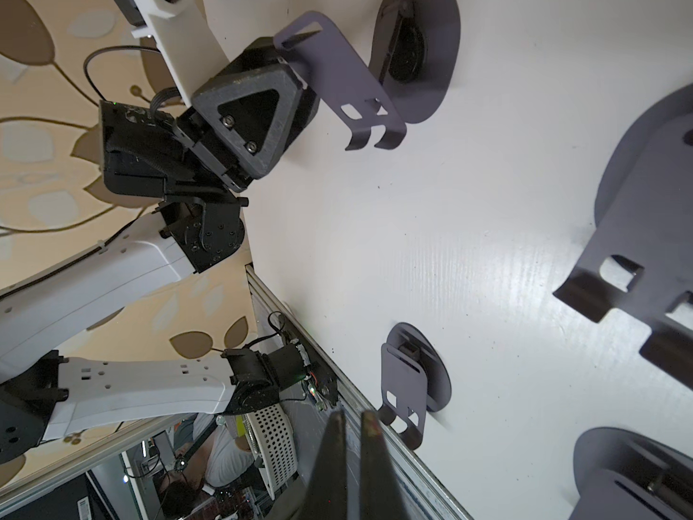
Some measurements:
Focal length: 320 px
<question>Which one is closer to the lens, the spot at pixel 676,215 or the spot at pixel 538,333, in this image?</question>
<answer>spot at pixel 676,215</answer>
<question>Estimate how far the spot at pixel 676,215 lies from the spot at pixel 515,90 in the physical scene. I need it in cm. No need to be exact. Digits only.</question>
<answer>9</answer>
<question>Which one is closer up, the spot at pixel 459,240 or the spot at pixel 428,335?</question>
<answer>spot at pixel 459,240</answer>
